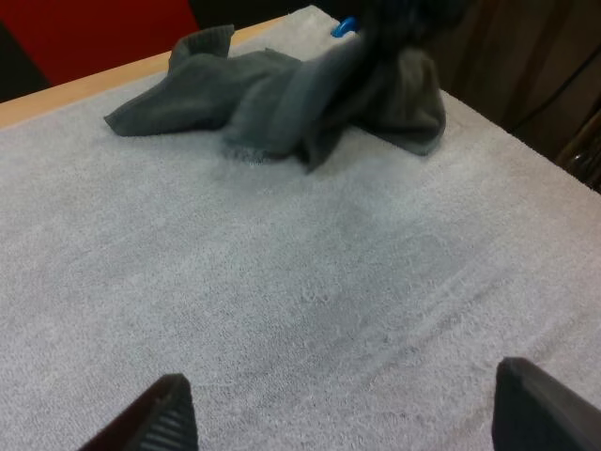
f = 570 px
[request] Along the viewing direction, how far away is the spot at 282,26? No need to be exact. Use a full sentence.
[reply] The camera is separated from the spot at 282,26 by 0.69 metres.
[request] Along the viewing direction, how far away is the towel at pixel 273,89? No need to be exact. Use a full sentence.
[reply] The camera is separated from the towel at pixel 273,89 by 0.52 metres.
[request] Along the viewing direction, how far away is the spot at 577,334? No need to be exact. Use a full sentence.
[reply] The camera is separated from the spot at 577,334 by 0.46 metres.
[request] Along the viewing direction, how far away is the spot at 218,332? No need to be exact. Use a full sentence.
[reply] The camera is separated from the spot at 218,332 by 0.40 metres.
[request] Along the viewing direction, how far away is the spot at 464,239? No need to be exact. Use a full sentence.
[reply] The camera is separated from the spot at 464,239 by 0.51 metres.
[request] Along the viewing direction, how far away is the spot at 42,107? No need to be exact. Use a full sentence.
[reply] The camera is separated from the spot at 42,107 by 0.53 metres.
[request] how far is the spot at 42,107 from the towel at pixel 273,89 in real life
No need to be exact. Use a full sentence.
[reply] Between the towel at pixel 273,89 and the spot at 42,107, the distance is 0.21 metres.
